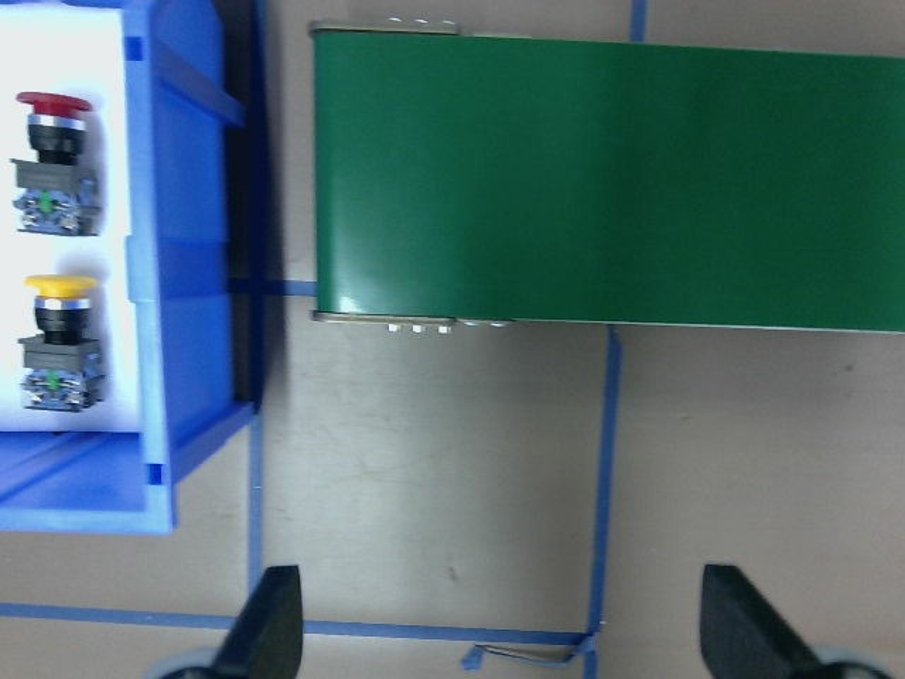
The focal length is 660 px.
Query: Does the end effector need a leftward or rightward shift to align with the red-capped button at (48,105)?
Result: Left
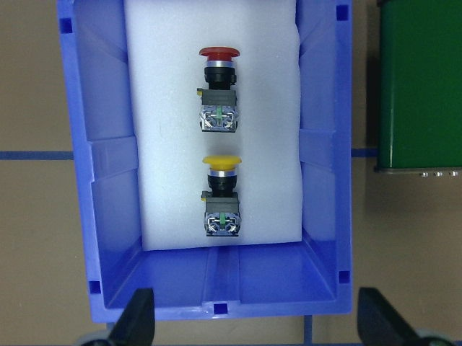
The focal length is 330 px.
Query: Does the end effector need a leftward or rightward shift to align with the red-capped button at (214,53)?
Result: Left
